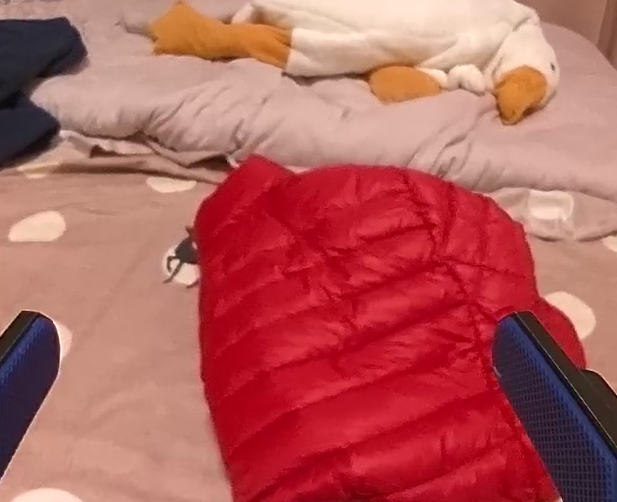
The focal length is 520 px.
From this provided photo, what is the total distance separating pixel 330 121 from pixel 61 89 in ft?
1.389

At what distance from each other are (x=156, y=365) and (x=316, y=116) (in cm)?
37.4

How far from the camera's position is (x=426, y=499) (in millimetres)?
255

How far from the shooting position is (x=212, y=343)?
1.150 ft

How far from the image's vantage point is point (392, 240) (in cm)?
35.0

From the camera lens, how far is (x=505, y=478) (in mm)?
265

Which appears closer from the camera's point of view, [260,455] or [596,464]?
[596,464]

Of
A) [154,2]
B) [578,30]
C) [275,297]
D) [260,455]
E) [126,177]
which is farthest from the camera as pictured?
[578,30]

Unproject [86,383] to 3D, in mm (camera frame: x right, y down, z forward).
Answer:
(-173, 111, 379)

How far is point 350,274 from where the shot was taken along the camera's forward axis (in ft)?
1.119

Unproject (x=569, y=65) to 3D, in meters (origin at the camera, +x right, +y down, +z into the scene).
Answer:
(0.577, -0.381, 0.979)

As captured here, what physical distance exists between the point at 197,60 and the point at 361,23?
0.279 m

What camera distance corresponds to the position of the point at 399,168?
381 mm

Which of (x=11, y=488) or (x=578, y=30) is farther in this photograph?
(x=578, y=30)

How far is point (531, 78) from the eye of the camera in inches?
30.33

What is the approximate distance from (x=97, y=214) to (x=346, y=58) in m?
0.443

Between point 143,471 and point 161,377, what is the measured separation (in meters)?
0.087

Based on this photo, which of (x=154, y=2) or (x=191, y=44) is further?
(x=154, y=2)

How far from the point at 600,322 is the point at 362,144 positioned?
1.137ft

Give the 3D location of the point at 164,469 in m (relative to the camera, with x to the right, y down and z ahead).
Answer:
(-0.096, 0.155, 0.330)

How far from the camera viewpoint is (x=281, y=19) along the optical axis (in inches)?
29.71

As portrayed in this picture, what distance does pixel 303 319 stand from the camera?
33.0 cm

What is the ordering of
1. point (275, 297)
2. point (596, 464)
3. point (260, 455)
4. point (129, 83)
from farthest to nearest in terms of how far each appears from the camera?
point (129, 83)
point (275, 297)
point (260, 455)
point (596, 464)
